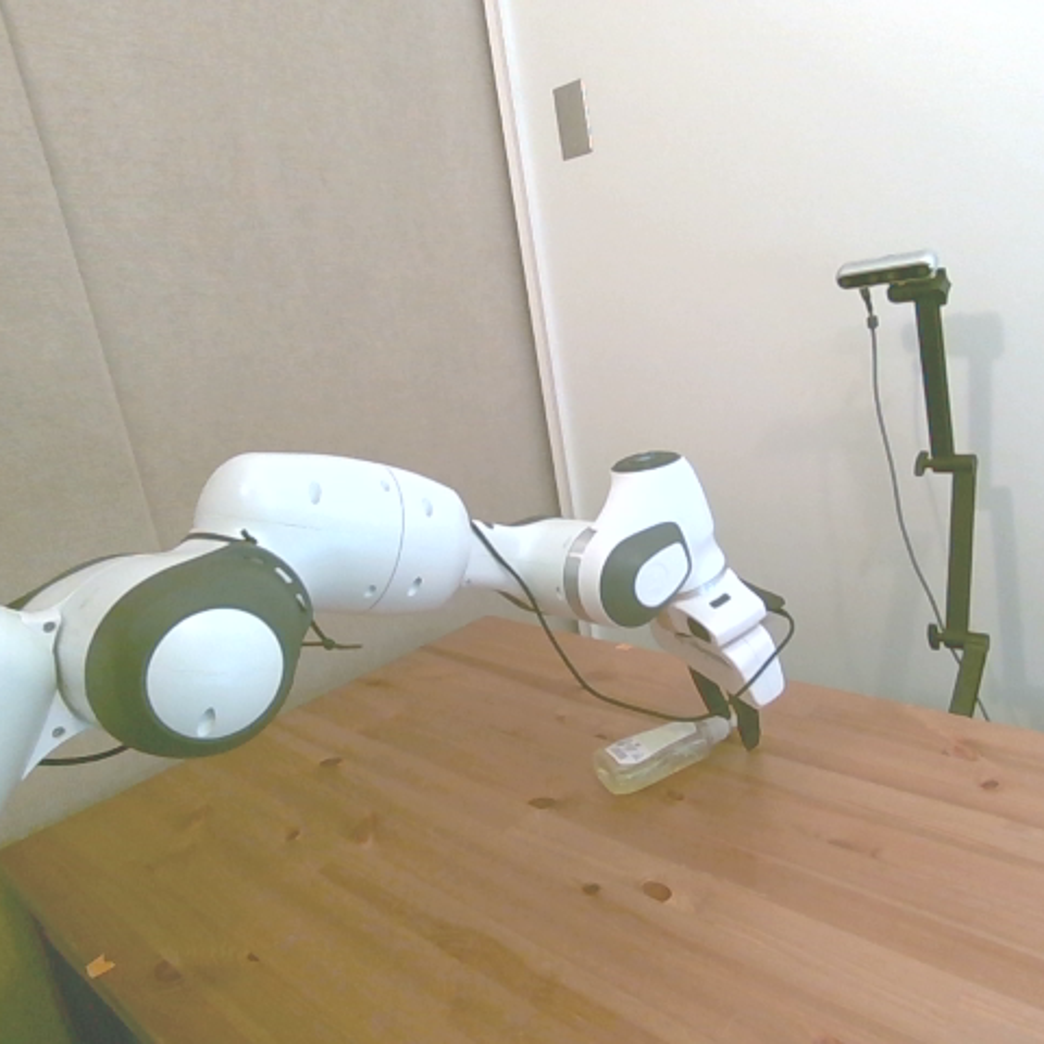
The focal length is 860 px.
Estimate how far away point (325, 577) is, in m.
0.549
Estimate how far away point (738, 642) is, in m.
0.814
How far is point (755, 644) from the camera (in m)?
0.814
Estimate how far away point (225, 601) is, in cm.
45.3
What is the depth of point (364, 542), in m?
0.557
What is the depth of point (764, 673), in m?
0.816
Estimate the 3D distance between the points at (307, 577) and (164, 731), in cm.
13.2
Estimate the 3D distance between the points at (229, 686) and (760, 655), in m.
0.500
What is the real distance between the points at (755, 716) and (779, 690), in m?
0.090
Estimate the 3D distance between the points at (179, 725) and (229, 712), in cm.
2.4
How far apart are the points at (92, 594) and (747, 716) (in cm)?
62.4
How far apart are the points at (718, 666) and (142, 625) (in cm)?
56.0
